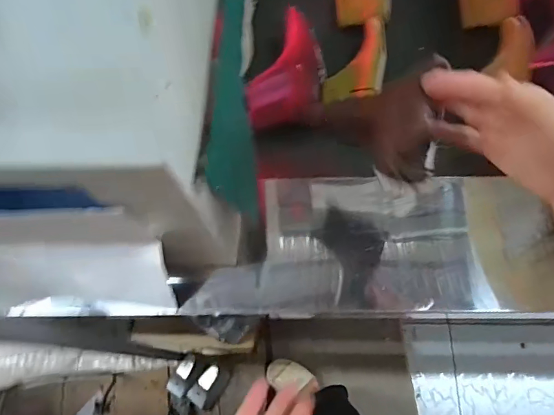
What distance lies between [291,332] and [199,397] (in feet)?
1.067

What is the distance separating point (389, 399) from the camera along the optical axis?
1.218 m

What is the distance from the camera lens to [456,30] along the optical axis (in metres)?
0.944

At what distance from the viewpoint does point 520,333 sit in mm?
1252

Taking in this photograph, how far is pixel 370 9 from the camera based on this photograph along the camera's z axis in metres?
0.868

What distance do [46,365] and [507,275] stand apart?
137.9 centimetres

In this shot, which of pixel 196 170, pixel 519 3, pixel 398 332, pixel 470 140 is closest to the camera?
pixel 470 140

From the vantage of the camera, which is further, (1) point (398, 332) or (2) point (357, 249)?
(1) point (398, 332)

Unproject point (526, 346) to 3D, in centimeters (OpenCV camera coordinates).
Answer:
(74.5, 41.5, 124.1)

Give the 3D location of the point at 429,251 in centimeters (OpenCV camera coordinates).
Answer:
(56.6, 16.3, 155.2)

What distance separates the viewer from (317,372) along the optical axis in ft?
4.238

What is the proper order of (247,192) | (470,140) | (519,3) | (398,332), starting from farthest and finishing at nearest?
1. (398,332)
2. (519,3)
3. (247,192)
4. (470,140)

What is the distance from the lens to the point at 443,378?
1.263 m

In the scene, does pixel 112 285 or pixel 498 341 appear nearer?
pixel 112 285

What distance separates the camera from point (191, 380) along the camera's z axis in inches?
46.35

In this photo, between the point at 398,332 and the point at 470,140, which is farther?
the point at 398,332

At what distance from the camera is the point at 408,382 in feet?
3.907

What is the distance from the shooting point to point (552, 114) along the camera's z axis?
0.936ft

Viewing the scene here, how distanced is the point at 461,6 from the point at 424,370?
100.6 cm

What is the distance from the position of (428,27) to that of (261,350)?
101.6 cm

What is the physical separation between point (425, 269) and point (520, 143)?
1333mm

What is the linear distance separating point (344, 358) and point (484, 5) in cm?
100.4

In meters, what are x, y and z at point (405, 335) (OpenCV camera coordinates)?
(0.399, 0.396, 1.302)
